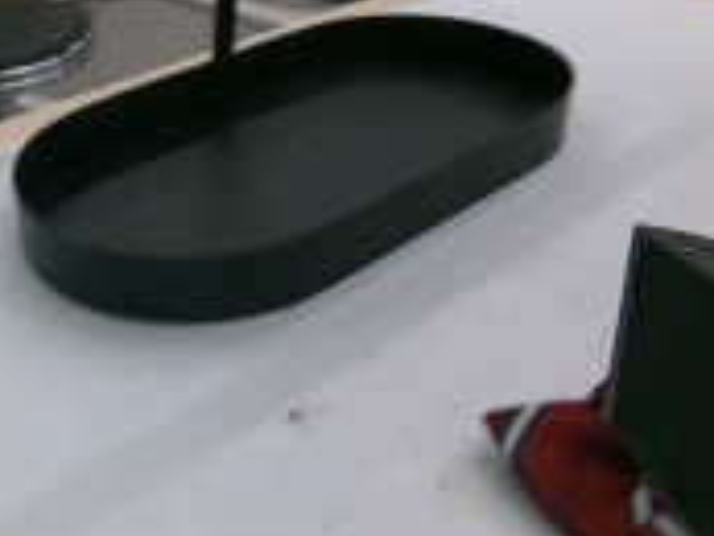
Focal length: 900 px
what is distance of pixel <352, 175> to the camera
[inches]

Depth: 17.0in.

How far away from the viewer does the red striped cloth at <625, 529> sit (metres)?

Roughly 0.255m.

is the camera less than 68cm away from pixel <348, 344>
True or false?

True

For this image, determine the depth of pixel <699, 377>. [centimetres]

9.4cm or so.

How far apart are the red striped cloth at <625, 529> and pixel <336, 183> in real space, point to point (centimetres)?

About 21.5cm, straight-line.

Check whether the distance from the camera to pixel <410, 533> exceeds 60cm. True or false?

False

